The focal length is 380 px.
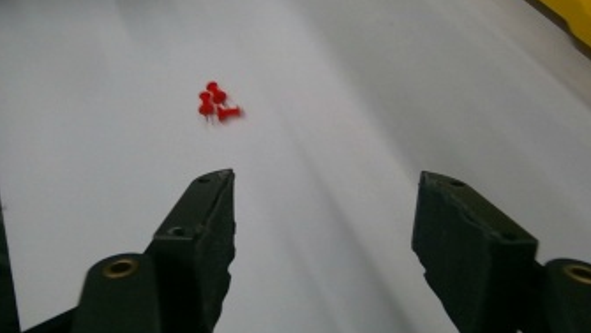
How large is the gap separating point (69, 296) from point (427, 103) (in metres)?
0.213

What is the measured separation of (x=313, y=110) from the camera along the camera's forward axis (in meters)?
0.223

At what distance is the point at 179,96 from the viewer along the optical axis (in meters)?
0.240

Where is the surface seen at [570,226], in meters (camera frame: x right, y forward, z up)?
(0.125, 0.176, -0.027)

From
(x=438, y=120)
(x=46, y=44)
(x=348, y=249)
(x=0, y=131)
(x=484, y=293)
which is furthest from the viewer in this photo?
(x=46, y=44)

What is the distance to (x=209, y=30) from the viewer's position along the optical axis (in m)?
0.265

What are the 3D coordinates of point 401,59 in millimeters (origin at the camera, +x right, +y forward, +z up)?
(64, 234, 65)

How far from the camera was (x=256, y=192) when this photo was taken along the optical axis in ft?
0.664

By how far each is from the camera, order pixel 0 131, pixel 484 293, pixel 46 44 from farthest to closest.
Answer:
pixel 46 44, pixel 0 131, pixel 484 293

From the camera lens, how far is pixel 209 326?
0.075m

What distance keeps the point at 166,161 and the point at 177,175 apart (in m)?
0.012

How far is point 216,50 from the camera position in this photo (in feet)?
0.838

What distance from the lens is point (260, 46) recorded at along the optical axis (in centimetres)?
25.2

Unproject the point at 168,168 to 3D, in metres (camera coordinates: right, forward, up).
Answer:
(-0.072, 0.216, -0.001)

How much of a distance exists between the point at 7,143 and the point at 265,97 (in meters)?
0.164

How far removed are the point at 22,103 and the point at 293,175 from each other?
7.57 inches

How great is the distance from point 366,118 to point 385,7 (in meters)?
0.090

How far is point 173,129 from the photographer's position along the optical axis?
0.228m

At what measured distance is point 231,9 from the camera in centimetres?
27.2

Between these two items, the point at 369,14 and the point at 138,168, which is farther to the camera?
the point at 369,14

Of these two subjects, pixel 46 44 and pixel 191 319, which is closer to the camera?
pixel 191 319

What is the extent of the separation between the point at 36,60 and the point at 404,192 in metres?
0.266
